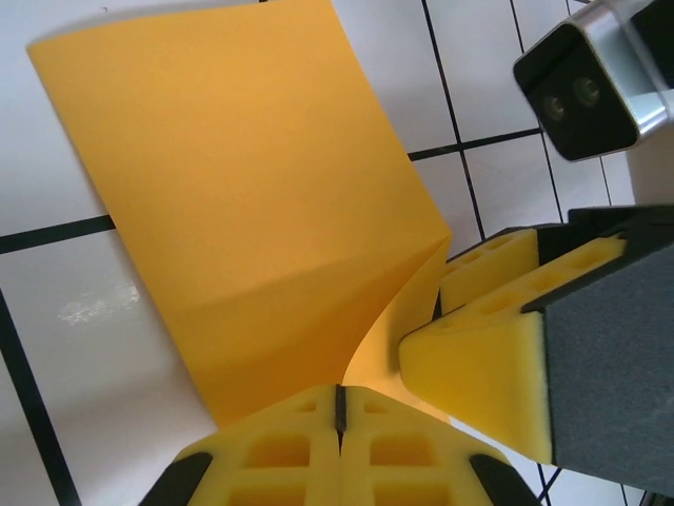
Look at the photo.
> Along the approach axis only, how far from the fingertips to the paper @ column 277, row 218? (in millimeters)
That'd be 64mm.
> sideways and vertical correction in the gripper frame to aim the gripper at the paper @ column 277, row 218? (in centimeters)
You'd move 2.1cm left and 2.0cm up.
